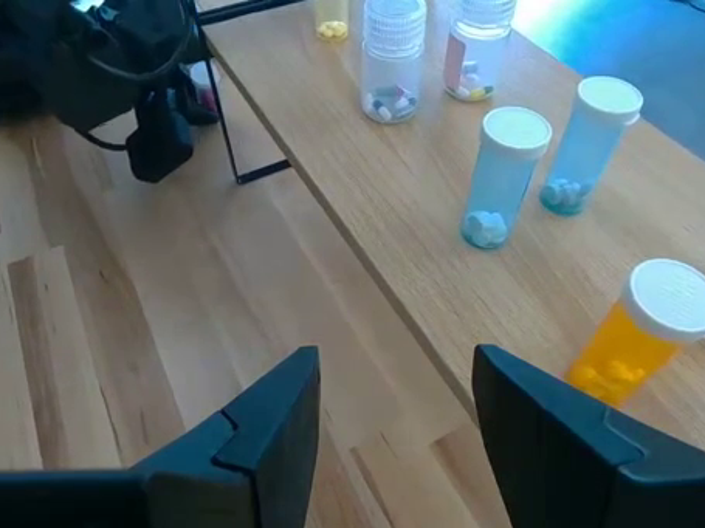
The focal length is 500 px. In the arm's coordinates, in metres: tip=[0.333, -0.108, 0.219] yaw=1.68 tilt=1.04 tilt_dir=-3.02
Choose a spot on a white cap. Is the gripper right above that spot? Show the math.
White cap: at (673, 299)
Spot straight below the gripper: below the image
Error right in the image ≈ 0.081 m
Error up in the image ≈ 0.033 m
Image right, in the arm's axes = (cos(yaw), sin(yaw)) = (cos(1.68), sin(1.68)) = (-0.109, 0.994)
Image up, in the arm's axes = (-sin(yaw), cos(yaw)) = (-0.994, -0.109)
Move = error right · image right + error up · image up = 0.081 · (-0.109, 0.994) + 0.033 · (-0.994, -0.109) = (-0.042, 0.077) m
New position = tip + move = (0.333, -0.108) + (-0.042, 0.077) = (0.291, -0.031) m
Length of the move = √((-0.042)² + 0.077²) = 0.088 m
Lined up (within 0.02 m)? 0.088 ≥ 0.02, so no
